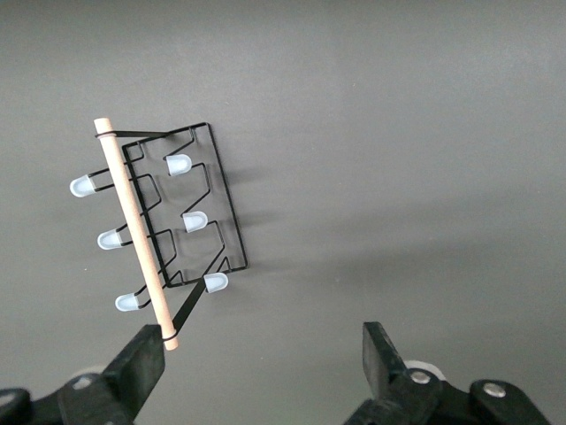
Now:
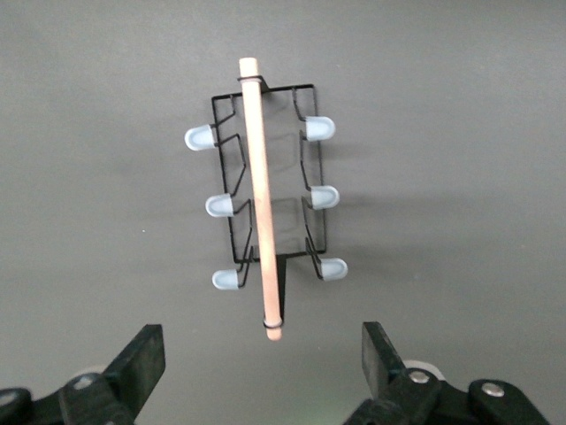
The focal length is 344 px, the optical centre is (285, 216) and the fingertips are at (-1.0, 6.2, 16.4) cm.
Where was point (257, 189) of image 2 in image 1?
[129, 222]
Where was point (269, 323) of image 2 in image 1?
[165, 336]
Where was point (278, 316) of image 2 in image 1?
[172, 328]
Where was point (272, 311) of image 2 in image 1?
[165, 324]
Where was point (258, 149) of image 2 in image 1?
[123, 190]
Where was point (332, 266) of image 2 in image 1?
[215, 280]
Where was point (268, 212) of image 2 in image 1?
[143, 240]
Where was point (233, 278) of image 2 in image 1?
[132, 300]
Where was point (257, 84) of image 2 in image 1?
[112, 138]
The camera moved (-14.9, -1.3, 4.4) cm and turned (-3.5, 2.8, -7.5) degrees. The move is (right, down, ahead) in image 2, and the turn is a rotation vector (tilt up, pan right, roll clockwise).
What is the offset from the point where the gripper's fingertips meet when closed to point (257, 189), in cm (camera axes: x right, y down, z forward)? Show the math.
In image 1: (129, 222)
Lens distortion: small
Without the rotation = (129, 222) rotated by (3.5, -2.8, 7.5) degrees = (110, 179)
Parallax in x = 110 − 257 = -147 px
Pixels from centre = 110 − 285 = -175 px
Depth = (focal length × move right − pixels from centre × move ahead) ÷ parallax = (344 × (-14.9) − (-175) × 4.4) ÷ (-147) = (-5125.6 − (-770)) ÷ (-147) = -4355.6 ÷ (-147) = 29.6 cm
Right of the camera = (x − centre x) × depth ÷ focal length = (257 − 285) × 29.6 ÷ 344 = -2.4 cm
Down from the camera = (y − centre y) × depth ÷ focal length = (189 − 216) × 29.6 ÷ 344 = -2.3 cm
From the fingertips = (right, down, depth) − fingertips = (-2.4, -2.3, 29.6) − (-1.0, 6.2, 16.4) = (-1.4, -8.5, 13.2) cm
Between the fingers? no
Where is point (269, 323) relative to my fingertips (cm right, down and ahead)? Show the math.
In image 1: (165, 336)
Lens distortion: small
Without the rotation = (165, 336) rotated by (3.5, -2.8, 7.5) degrees = (135, 297)
Parallax in x = 135 − 269 = -134 px
Pixels from centre = 135 − 285 = -150 px
Depth = (focal length × move right − pixels from centre × move ahead) ÷ parallax = (344 × (-14.9) − (-150) × 4.4) ÷ (-134) = (-5125.6 − (-660)) ÷ (-134) = -4465.6 ÷ (-134) = 33.3 cm
Right of the camera = (x − centre x) × depth ÷ focal length = (269 − 285) × 33.3 ÷ 344 = -1.5 cm
Down from the camera = (y − centre y) × depth ÷ focal length = (323 − 216) × 33.3 ÷ 344 = 10.4 cm
From the fingertips = (right, down, depth) − fingertips = (-1.5, 10.4, 33.3) − (-1.0, 6.2, 16.4) = (-0.5, 4.2, 16.9) cm
Between the fingers? no
